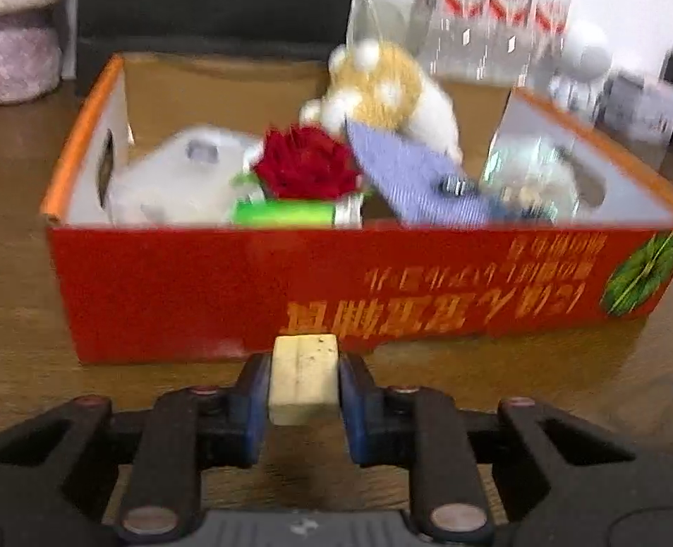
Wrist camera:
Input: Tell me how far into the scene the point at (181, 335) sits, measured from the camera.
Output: 204 mm
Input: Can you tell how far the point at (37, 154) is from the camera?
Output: 350 mm
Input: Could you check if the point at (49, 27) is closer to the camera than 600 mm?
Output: yes
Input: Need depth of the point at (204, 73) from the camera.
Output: 356 mm
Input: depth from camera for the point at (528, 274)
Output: 232 mm
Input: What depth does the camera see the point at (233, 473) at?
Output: 179 mm
